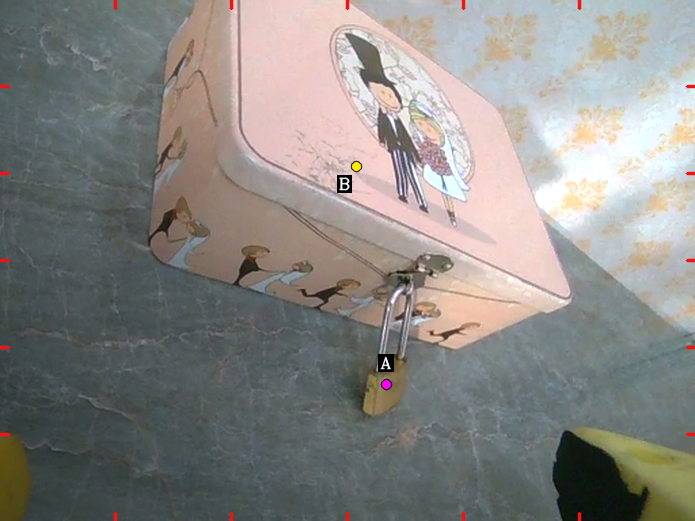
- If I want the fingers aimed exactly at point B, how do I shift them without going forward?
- 1.2 inches right, then 0.2 inches up.
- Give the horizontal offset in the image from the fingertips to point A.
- 2.1 inches right.
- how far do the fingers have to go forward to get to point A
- 6.3 inches.
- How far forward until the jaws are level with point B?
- 6.7 inches.
